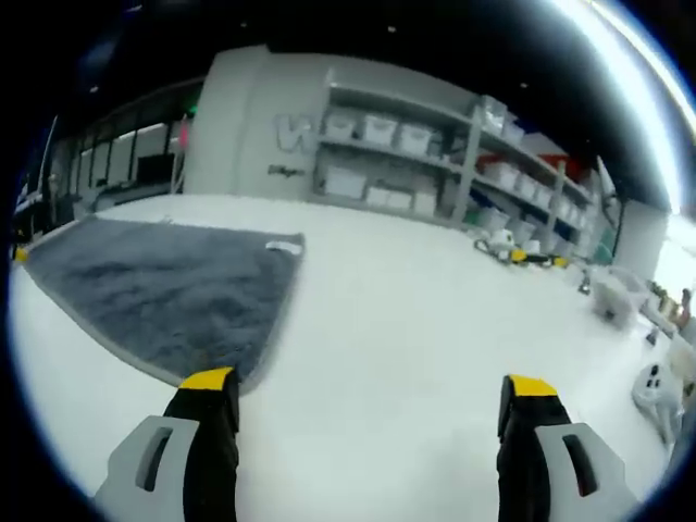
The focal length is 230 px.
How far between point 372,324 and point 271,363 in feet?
0.580

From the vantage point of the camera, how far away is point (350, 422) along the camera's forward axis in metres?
0.179

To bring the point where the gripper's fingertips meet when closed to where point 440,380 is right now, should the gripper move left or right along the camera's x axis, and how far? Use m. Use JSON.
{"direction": "right", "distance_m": 0.090}

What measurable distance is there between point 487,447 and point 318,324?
0.893ft

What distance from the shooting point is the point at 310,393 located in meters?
0.202

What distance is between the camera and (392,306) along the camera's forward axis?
0.436 meters

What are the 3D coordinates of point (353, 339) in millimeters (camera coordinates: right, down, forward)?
(-10, 92, 307)

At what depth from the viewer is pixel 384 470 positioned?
0.441 ft

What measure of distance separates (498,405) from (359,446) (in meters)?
0.187

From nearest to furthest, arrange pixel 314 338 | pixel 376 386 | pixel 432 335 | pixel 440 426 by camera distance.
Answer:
pixel 440 426, pixel 376 386, pixel 314 338, pixel 432 335

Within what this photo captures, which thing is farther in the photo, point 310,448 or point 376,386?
point 376,386

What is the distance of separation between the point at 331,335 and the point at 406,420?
0.155 meters

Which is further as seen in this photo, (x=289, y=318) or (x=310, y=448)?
(x=289, y=318)

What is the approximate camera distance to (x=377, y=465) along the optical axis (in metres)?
0.138

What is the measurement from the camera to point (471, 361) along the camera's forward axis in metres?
0.305

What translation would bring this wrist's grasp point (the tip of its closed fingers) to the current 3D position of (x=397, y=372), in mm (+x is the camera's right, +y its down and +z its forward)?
(33, 66, 133)

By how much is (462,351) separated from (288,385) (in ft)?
0.873

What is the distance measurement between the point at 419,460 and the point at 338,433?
76 mm

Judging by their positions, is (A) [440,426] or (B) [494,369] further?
(B) [494,369]

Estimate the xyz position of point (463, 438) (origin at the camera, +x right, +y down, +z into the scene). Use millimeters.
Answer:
(103, 167, 170)

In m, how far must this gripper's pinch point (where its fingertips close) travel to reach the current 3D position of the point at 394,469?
0.107

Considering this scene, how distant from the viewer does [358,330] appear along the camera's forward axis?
1.095ft

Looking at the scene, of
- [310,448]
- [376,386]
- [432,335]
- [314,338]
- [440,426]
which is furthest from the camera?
[432,335]

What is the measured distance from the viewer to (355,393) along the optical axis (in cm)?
21.7

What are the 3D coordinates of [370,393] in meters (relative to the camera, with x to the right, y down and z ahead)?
(0.010, 0.127, 0.221)

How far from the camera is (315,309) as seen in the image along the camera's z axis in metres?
0.360
